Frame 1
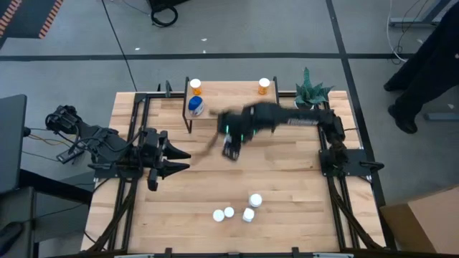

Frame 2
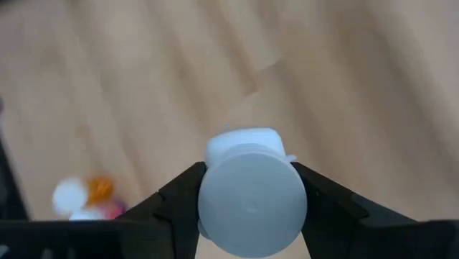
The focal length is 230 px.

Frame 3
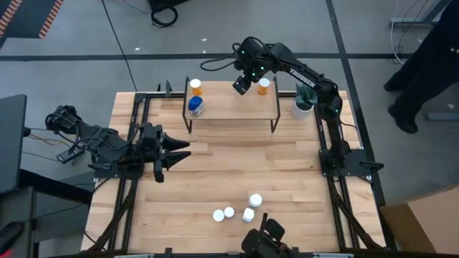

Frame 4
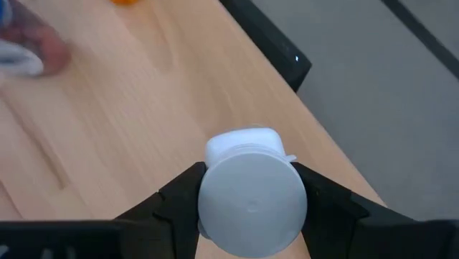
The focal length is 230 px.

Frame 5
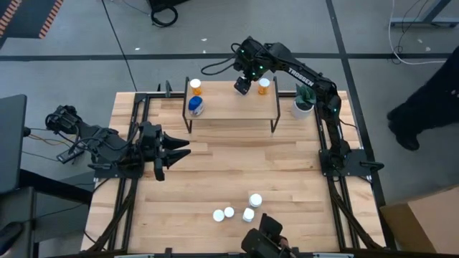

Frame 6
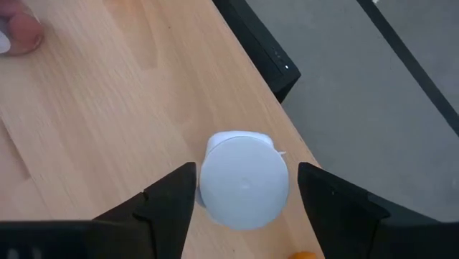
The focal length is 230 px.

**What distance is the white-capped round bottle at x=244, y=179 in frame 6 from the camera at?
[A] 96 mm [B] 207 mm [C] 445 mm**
A

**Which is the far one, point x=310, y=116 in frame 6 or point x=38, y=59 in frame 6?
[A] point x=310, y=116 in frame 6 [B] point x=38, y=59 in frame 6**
A

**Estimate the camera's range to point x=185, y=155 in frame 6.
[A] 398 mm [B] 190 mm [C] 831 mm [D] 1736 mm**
B

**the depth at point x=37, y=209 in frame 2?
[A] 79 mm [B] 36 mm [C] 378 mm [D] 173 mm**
C

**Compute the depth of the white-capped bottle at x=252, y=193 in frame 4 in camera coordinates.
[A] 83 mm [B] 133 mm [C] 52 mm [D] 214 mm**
A

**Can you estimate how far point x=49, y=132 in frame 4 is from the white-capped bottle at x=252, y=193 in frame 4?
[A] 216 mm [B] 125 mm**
A

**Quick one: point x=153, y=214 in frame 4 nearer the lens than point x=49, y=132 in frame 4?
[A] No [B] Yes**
B

